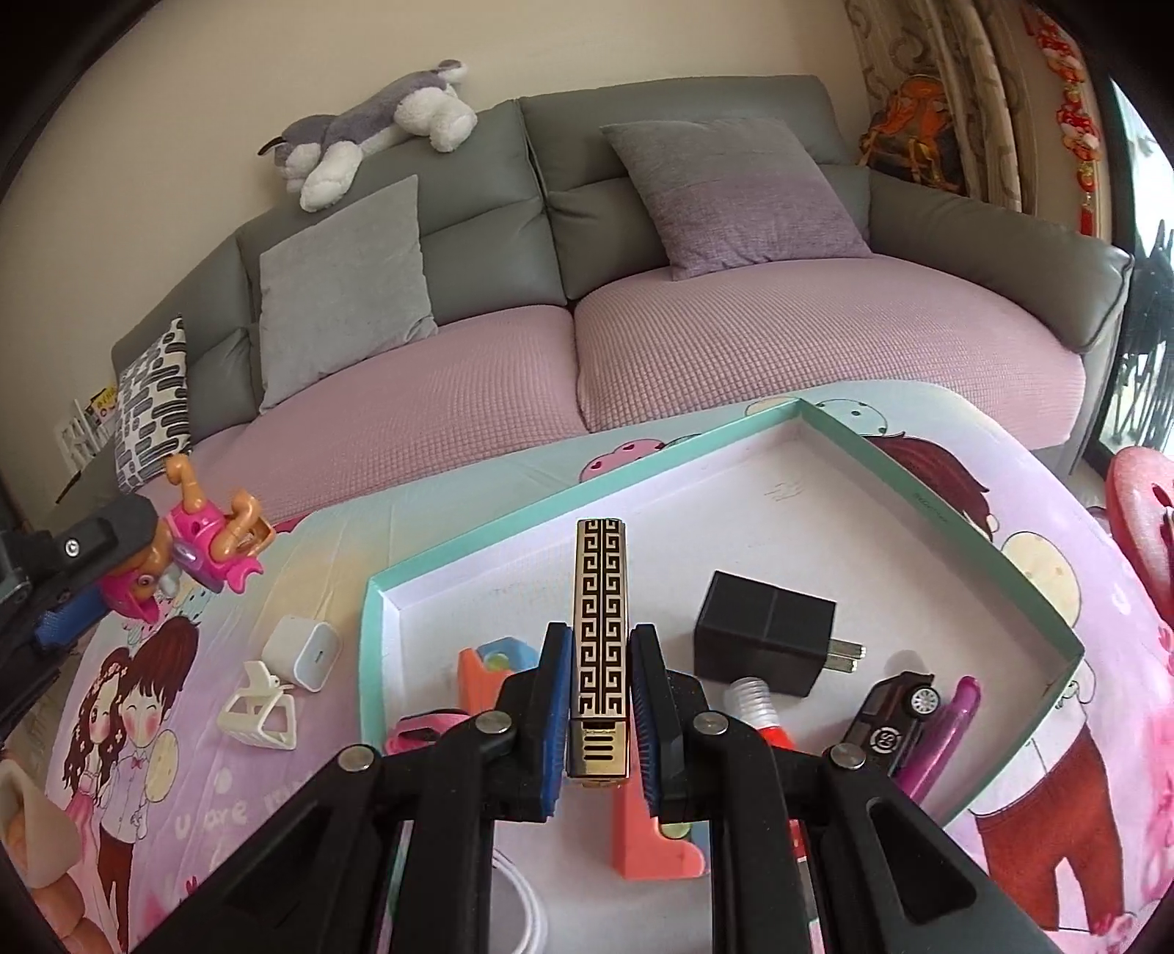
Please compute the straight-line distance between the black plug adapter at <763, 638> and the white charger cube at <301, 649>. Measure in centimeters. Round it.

24

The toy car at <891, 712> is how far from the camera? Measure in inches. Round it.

5

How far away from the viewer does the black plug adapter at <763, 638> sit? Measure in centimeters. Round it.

15

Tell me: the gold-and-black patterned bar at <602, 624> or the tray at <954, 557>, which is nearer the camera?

gold-and-black patterned bar

